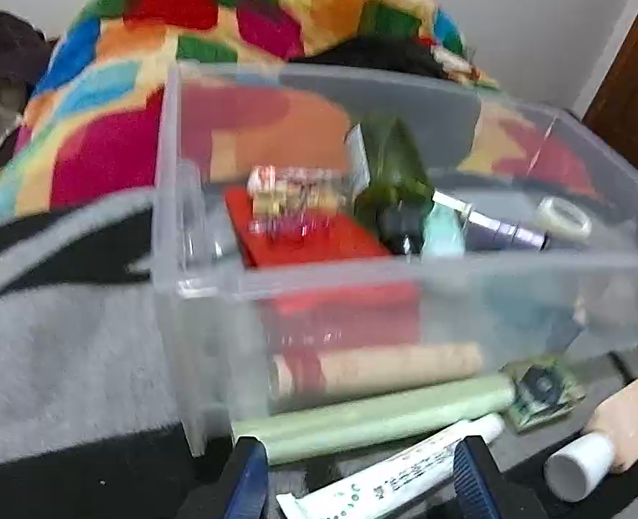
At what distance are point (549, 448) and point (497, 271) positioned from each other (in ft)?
0.300

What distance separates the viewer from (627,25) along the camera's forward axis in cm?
166.6

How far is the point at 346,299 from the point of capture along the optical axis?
0.343ft

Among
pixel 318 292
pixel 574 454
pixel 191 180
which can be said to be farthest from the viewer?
pixel 191 180

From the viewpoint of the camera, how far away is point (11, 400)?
129 mm

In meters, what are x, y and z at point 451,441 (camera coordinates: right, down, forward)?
(0.044, 0.061, 0.135)

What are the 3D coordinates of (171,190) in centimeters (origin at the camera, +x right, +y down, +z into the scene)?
(-3.8, -1.9, 10.9)

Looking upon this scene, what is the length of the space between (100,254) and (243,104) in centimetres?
10.3

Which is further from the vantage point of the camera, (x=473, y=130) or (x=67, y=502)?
(x=473, y=130)

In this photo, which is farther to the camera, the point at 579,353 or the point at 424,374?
the point at 579,353

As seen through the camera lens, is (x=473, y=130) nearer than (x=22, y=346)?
No

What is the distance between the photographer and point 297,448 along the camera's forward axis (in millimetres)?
124

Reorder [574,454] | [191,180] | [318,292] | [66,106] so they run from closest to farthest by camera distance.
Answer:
[318,292] < [574,454] < [191,180] < [66,106]

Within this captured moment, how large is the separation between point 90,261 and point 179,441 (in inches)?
3.88

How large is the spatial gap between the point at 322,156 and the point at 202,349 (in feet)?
0.576

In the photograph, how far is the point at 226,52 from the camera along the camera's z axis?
24.82 inches

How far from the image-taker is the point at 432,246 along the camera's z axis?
21.4 centimetres

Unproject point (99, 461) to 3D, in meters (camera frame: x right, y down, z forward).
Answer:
(-0.074, 0.062, 0.122)

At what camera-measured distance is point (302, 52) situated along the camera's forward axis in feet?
2.436

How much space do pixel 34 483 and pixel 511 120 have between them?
31.7 cm

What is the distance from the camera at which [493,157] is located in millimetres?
284

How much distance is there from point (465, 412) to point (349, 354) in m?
0.055

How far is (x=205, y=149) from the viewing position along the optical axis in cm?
23.1
